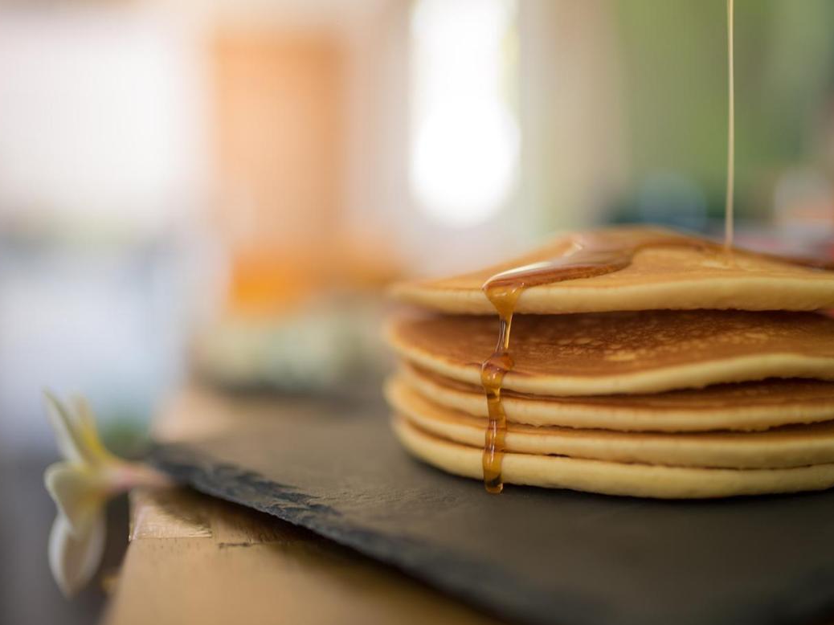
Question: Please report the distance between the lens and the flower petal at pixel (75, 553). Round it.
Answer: approximately 12 inches

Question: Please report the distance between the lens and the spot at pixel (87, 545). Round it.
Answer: approximately 12 inches

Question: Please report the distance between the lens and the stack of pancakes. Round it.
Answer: approximately 11 inches

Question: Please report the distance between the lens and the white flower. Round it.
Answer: approximately 13 inches

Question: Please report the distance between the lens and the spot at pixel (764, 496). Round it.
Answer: approximately 12 inches

